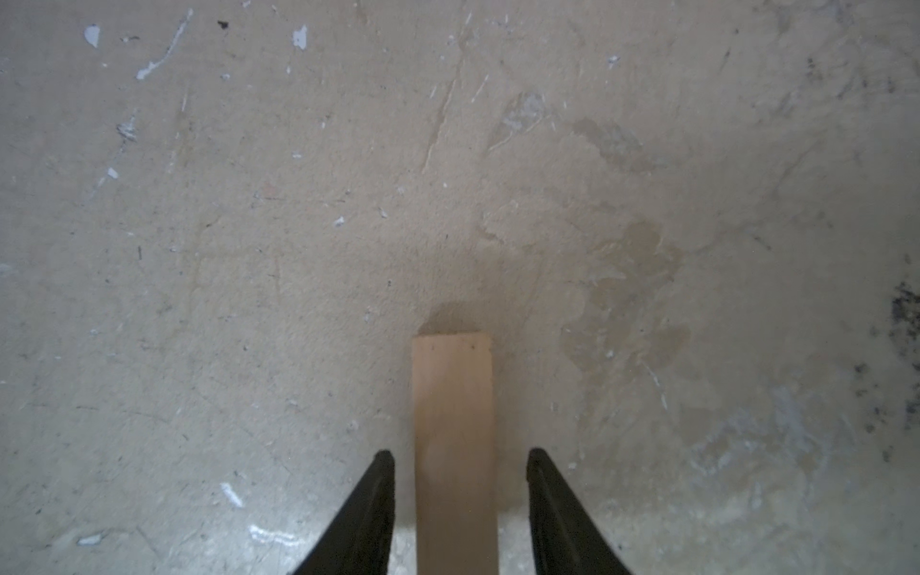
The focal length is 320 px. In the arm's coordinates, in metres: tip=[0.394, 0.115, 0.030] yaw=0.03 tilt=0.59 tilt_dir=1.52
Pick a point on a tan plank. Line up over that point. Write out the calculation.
Tan plank: pixel (452, 360)
Where the gripper would land: (455, 465)
Gap right in the picture ≈ -0.001 m
Gap up in the picture ≈ 0.029 m
Picture right, in the arm's axes = (cos(yaw), sin(yaw)) = (cos(0.03), sin(0.03)) = (1.000, 0.030)
Picture up, in the arm's axes = (-sin(yaw), cos(yaw)) = (-0.030, 1.000)
Move = gap right × picture right + gap up × picture up = -0.001 × (1.000, 0.030) + 0.029 × (-0.030, 1.000) = (-0.002, 0.029) m
Goal = tip + move = (0.394, 0.115) + (-0.002, 0.029) = (0.392, 0.144) m
Length of the move = √((-0.002)² + 0.029²) = 0.029 m
Already lined up (within 0.02 m)? 0.029 ≥ 0.02, so no
